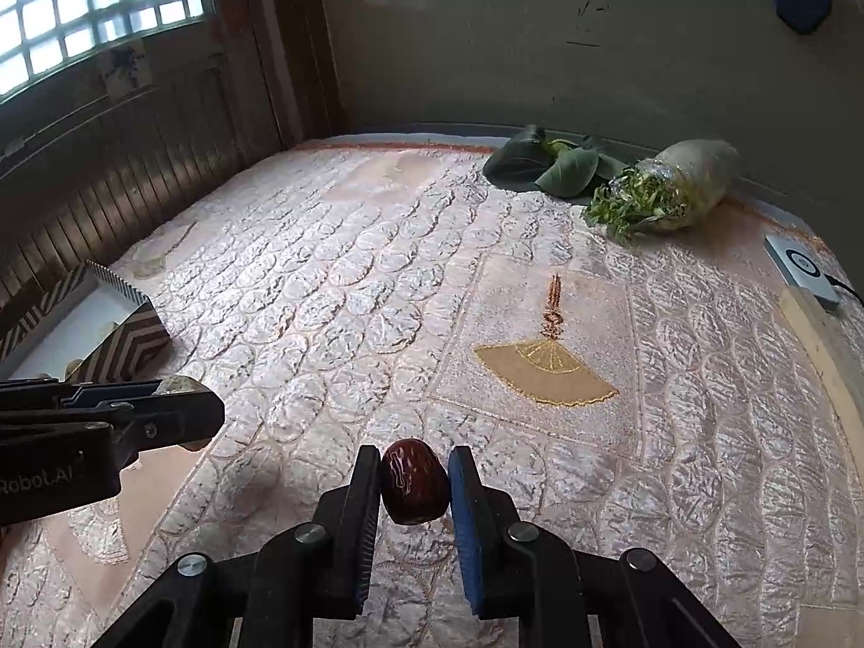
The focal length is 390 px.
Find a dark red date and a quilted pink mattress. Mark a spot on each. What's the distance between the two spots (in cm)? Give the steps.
Dark red date: at (412, 481), depth ≈ 10.7 cm
Quilted pink mattress: at (340, 303), depth ≈ 24.5 cm
Offset in the image plane ≈ 8.3 cm
Depth offset = 24.5 - 10.7 = 13.8 cm
Distance = √(offset in the image plane² + depth offset²) = √(8.3² + 13.8²) = 16.1 cm
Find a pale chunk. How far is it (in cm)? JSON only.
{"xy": [180, 384], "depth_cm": 14.5}
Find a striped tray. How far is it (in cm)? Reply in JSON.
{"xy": [133, 334], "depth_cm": 21.4}
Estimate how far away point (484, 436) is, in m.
0.167
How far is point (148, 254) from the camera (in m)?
0.367
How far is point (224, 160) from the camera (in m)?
0.533
